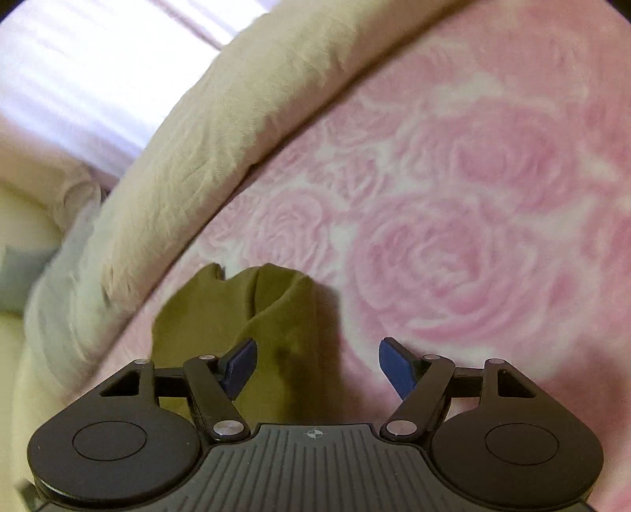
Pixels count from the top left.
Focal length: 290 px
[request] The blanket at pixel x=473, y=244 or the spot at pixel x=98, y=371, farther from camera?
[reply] The spot at pixel x=98, y=371
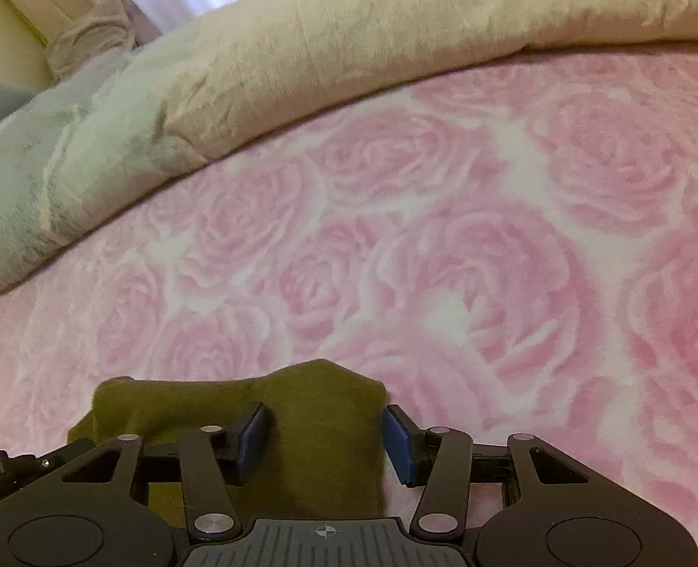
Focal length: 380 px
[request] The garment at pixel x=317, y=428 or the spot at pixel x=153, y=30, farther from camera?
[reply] The spot at pixel x=153, y=30
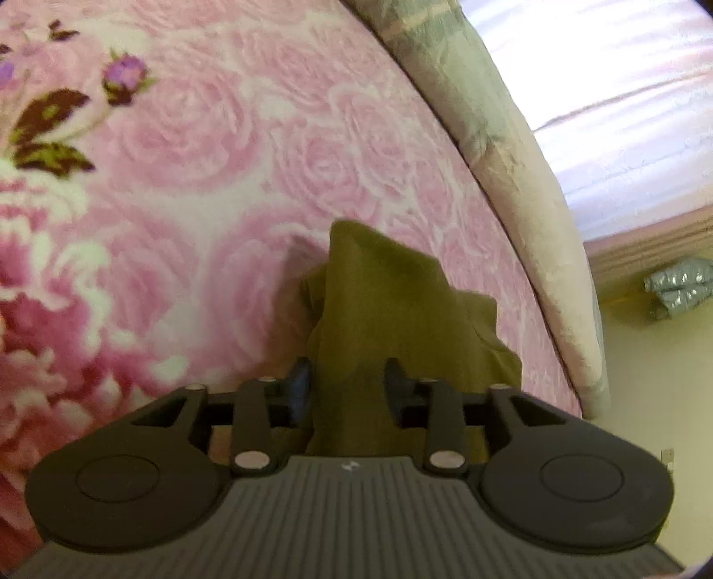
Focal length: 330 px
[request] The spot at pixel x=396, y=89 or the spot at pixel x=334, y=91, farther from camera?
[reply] The spot at pixel x=396, y=89
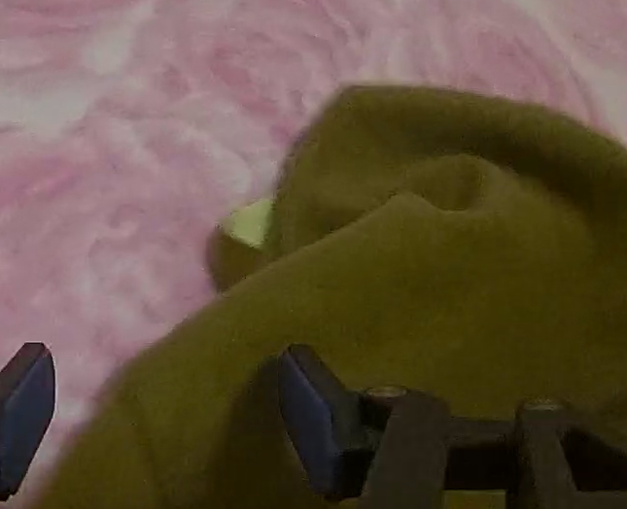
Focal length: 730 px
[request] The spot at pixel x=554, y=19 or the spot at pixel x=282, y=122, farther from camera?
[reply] The spot at pixel x=554, y=19
